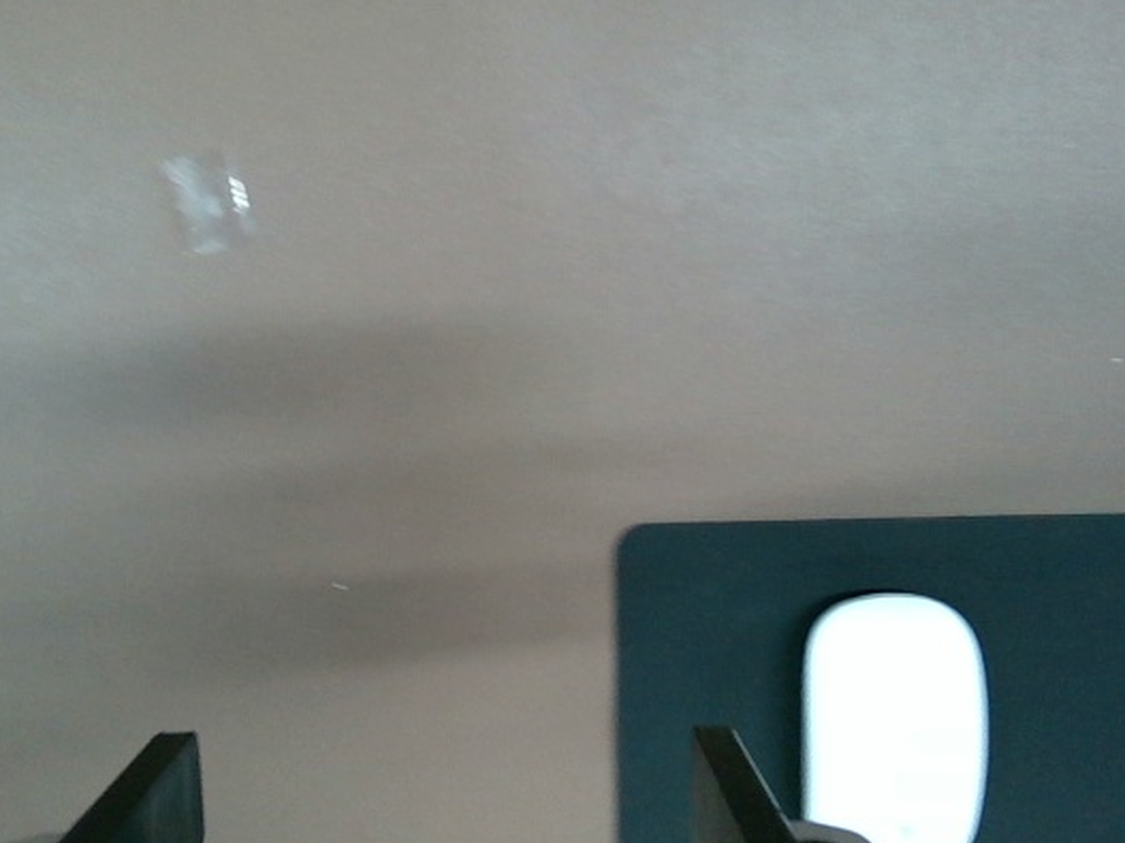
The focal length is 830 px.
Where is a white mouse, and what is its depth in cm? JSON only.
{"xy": [895, 698], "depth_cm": 27.5}
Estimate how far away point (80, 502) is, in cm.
29.1
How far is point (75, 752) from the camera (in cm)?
31.3
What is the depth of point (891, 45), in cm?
24.9
